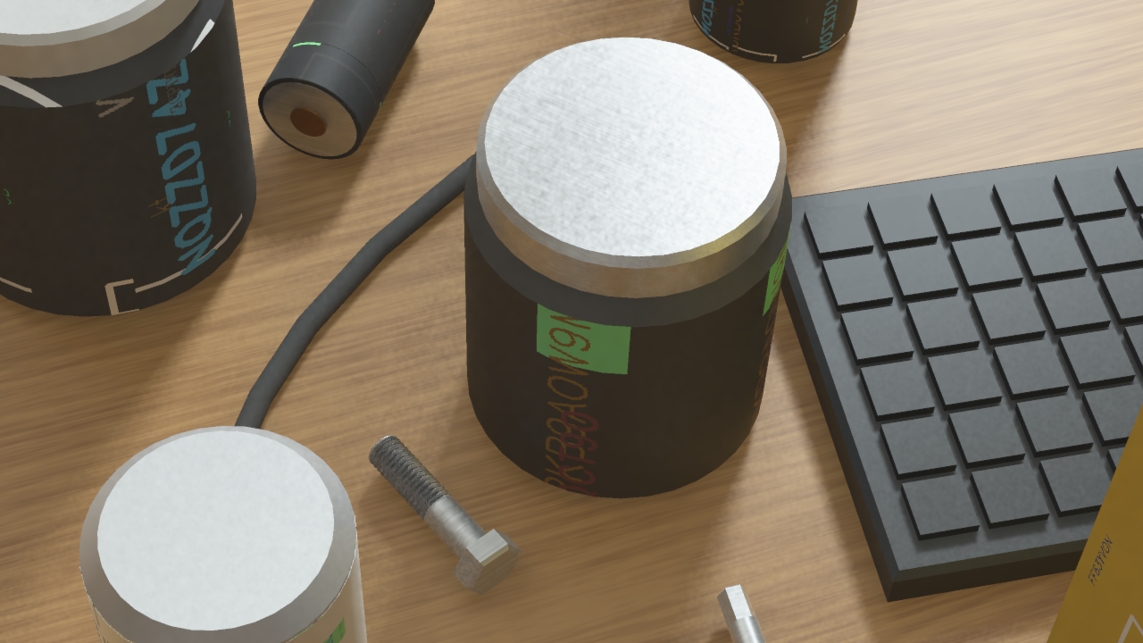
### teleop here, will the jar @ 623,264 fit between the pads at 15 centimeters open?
Yes.

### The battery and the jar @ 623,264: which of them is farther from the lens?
The battery.

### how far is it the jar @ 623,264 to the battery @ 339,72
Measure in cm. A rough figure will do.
16 centimeters.

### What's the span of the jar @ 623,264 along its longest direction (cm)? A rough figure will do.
12 centimeters.

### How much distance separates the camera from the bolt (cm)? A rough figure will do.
56 centimeters.

